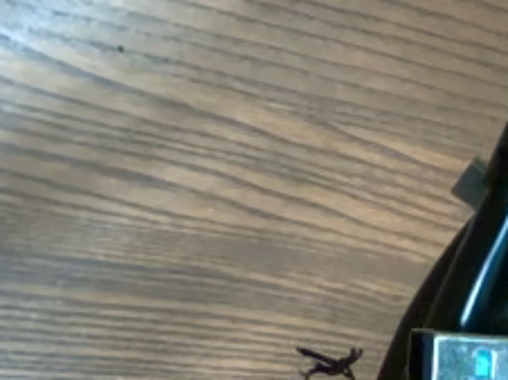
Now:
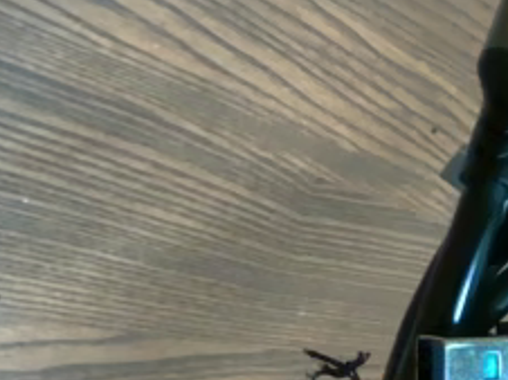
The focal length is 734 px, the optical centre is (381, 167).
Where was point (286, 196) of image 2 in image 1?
[367, 321]
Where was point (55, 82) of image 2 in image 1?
[126, 265]
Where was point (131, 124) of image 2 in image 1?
[203, 287]
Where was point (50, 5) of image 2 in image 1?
[108, 199]
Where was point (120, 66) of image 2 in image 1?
[181, 237]
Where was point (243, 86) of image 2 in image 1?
[300, 227]
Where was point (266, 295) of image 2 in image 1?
out of view
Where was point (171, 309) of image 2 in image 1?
out of view
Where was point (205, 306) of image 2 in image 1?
out of view
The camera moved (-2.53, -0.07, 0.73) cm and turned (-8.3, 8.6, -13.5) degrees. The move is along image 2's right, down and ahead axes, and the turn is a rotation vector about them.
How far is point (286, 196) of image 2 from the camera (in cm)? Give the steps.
Same point in image 1: (367, 321)
Lens distortion: small
Without the rotation = (367, 321) rotated by (8.3, -8.6, 13.5) degrees = (234, 195)
Shift in x = 234 - 286 = -52 px
Pixels from centre = 234 - 381 = -147 px
Depth = (focal length * move right - pixels from centre * move ahead) / shift = (734 * (-2.53) - (-147) * 0.73) / (-52) = (-1857.02 - (-107.31)) / (-52) = -1749.71 / (-52) = 33.6 cm
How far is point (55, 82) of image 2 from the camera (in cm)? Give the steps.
Same point in image 1: (126, 265)
Lens distortion: small
Without the rotation = (126, 265) rotated by (8.3, -8.6, 13.5) degrees = (-8, 82)
Shift in x = -8 - 55 = -63 px
Pixels from centre = -8 - 381 = -389 px
Depth = (focal length * move right - pixels from centre * move ahead) / shift = (734 * (-2.53) - (-389) * 0.73) / (-63) = (-1857.02 - (-283.97)) / (-63) = -1573.05 / (-63) = 25.0 cm
